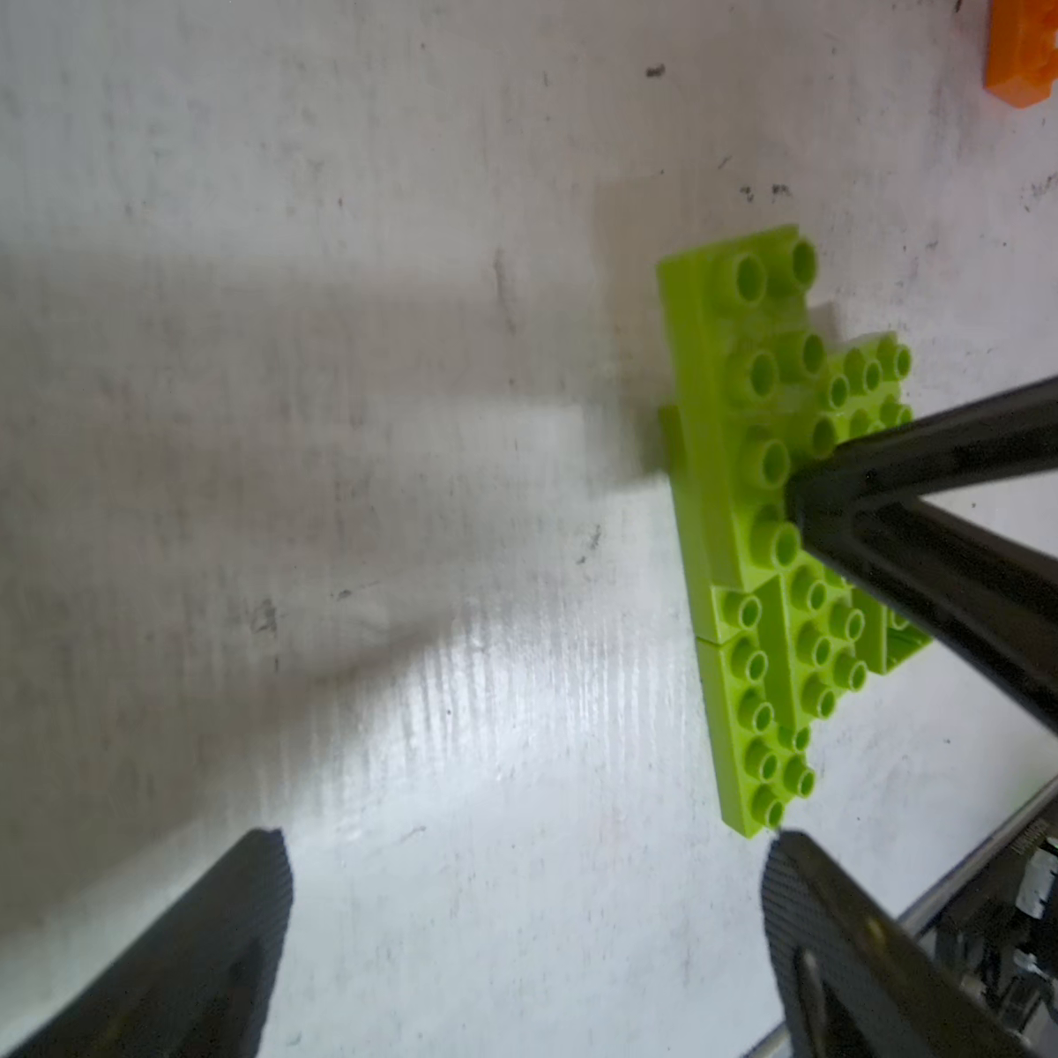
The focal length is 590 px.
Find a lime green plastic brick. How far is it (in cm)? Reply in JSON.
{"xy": [774, 394], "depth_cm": 13.4}
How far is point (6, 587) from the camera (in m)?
0.087
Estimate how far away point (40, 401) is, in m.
0.086
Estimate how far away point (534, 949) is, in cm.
15.2
